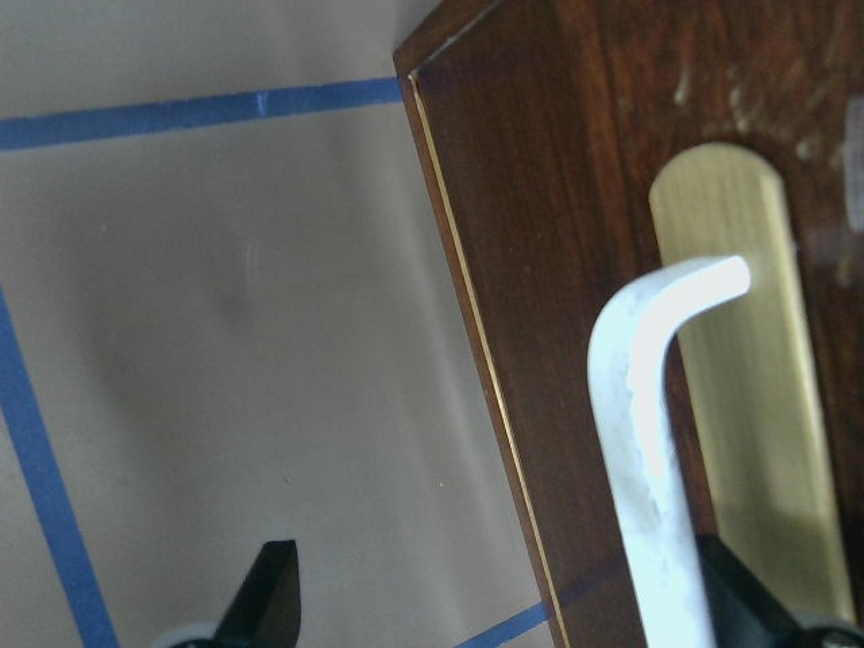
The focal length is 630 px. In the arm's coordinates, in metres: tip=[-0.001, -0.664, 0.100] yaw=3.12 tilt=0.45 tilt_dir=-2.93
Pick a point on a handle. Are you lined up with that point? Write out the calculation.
Handle: pixel (648, 446)
Where the gripper would land: (363, 469)
Error right in the picture ≈ 0.013 m
Error up in the picture ≈ 0.033 m
Picture right, in the arm's axes = (cos(yaw), sin(yaw)) = (cos(3.12), sin(3.12)) = (-1.000, 0.022)
Picture up, in the arm's axes = (-sin(yaw), cos(yaw)) = (-0.022, -1.000)
Move = error right × picture right + error up × picture up = 0.013 × (-1.000, 0.022) + 0.033 × (-0.022, -1.000) = (-0.014, -0.033) m
New position = tip + move = (-0.001, -0.664) + (-0.014, -0.033) = (-0.015, -0.697) m
Length of the move = √((-0.014)² + (-0.033)²) = 0.036 m
Lined up (within 0.02 m)? 0.036 ≥ 0.02, so no
